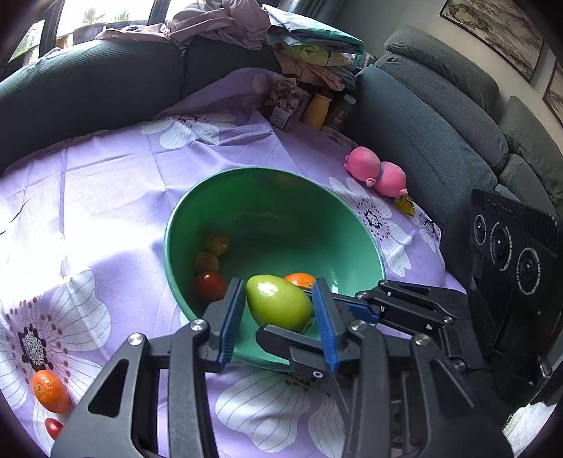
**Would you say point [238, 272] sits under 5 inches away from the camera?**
No

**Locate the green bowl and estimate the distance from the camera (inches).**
[299, 226], 11 inches

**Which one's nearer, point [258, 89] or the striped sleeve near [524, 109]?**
No striped sleeve in view

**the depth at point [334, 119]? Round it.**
24 inches

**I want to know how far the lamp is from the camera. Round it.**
Not in view

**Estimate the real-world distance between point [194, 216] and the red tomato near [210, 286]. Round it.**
3 inches

